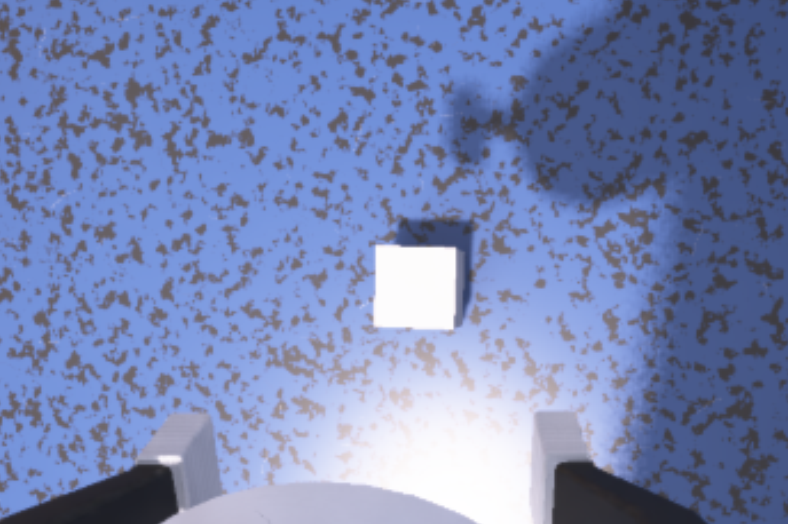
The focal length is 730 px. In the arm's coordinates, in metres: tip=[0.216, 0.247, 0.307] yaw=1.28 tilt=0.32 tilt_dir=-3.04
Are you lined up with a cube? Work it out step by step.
Cube: pixel (420, 287)
Spot straight below the gripper: (476, 359)
Offset right in the picture ≈ -0.024 m
Offset up in the picture ≈ 0.039 m
Picture right, in the arm's axes = (cos(yaw), sin(yaw)) = (cos(1.28), sin(1.28)) = (0.287, 0.958)
Picture up, in the arm's axes = (-sin(yaw), cos(yaw)) = (-0.958, 0.287)
Move = offset right × picture right + offset up × picture up = -0.024 × (0.287, 0.958) + 0.039 × (-0.958, 0.287) = (-0.044, -0.012) m
Target = tip + move = (0.216, 0.247) + (-0.044, -0.012) = (0.172, 0.235) m
Length of the move = √((-0.044)² + (-0.012)²) = 0.046 m
Lined up (within 0.02 m)? 0.046 ≥ 0.02, so no
